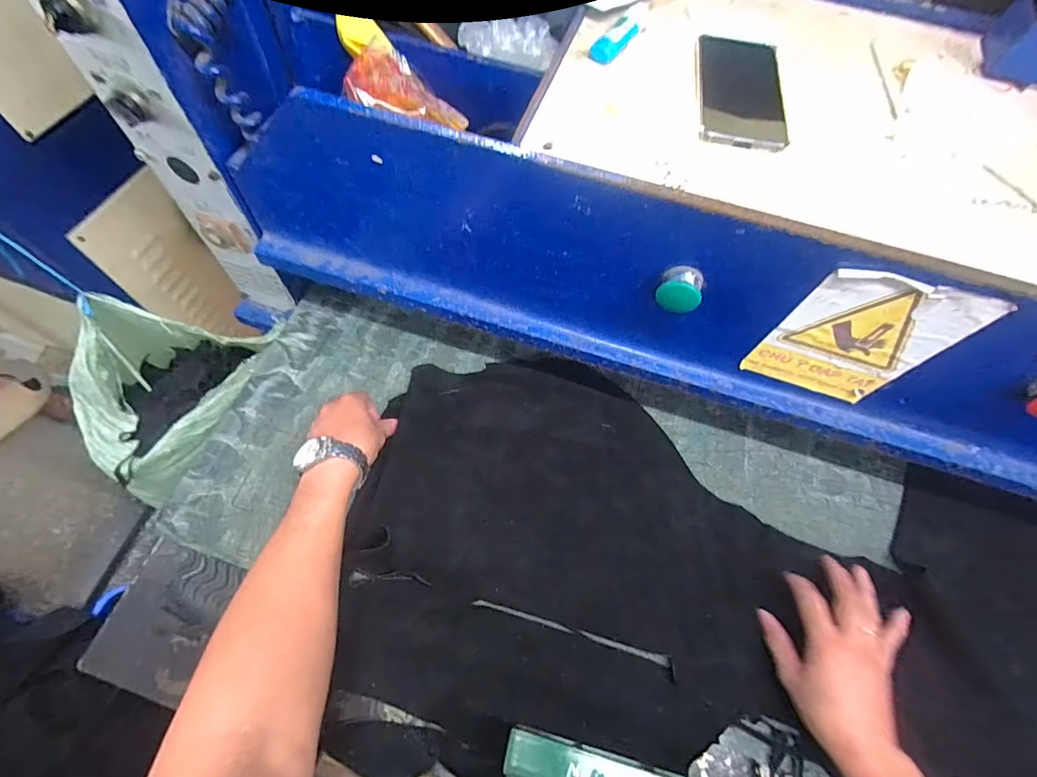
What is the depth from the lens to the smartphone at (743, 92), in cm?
42.1
